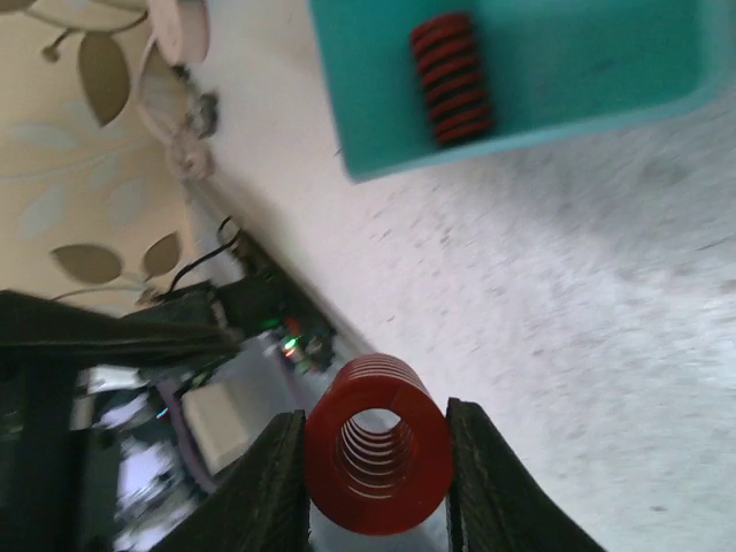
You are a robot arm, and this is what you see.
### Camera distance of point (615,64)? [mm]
162 mm from the camera.

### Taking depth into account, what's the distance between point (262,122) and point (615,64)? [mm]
My estimate is 322 mm.

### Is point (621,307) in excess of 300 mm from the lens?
No.

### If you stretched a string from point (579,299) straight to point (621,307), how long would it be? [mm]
The distance is about 19 mm.

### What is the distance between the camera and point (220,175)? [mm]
It's roughly 554 mm from the lens.

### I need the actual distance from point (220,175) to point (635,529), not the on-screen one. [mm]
Just about 523 mm.

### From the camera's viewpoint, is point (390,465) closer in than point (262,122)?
Yes.

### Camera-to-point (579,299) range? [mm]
Point (579,299) sits about 206 mm away.

